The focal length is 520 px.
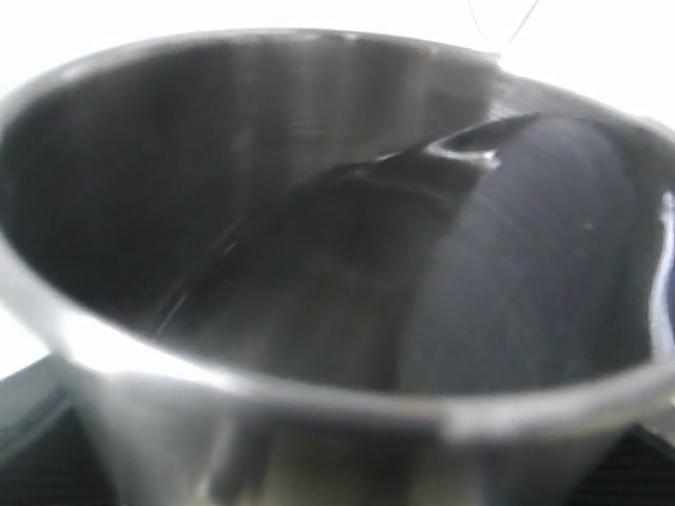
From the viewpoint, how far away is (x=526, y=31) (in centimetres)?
75.8

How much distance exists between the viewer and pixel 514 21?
2.574 feet

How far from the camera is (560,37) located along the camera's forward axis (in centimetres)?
69.5
